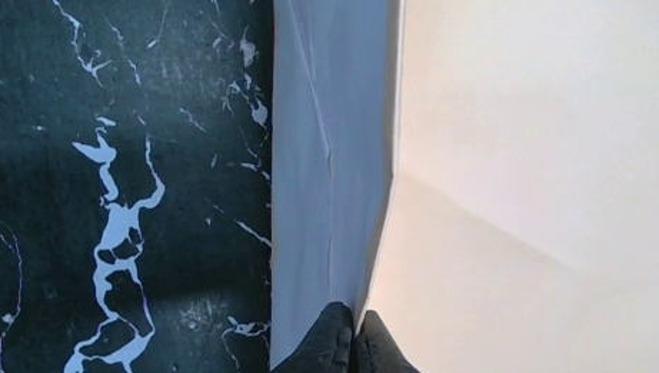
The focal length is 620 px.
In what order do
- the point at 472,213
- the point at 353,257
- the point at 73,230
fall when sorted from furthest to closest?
1. the point at 73,230
2. the point at 472,213
3. the point at 353,257

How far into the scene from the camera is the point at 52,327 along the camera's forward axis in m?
0.216

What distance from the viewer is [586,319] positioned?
8.44 inches

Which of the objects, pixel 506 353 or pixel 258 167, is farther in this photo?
pixel 258 167

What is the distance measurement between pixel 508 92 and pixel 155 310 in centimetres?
14.5

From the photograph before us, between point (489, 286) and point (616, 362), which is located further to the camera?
point (616, 362)

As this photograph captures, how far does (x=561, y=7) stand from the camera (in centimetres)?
19.5

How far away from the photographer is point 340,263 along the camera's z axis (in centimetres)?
14.2

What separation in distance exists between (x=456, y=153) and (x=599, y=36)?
6.2cm

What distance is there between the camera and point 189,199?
0.741ft

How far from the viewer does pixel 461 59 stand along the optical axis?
0.189 metres

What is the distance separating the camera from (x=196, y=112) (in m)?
0.224

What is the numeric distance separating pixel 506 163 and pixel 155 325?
137mm

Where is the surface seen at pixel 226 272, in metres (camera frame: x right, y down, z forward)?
(-0.038, 0.032, 0.232)

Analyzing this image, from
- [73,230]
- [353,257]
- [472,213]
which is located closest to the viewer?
[353,257]

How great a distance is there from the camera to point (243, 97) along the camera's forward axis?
22.8 centimetres

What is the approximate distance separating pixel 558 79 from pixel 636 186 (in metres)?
0.051

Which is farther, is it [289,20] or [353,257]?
[289,20]

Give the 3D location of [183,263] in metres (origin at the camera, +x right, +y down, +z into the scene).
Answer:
(-0.053, 0.029, 0.227)

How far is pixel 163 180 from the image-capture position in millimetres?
223

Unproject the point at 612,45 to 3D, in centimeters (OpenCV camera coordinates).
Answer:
(9.3, -4.6, 20.2)

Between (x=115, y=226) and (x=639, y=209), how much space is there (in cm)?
18.5

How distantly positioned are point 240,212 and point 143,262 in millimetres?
39
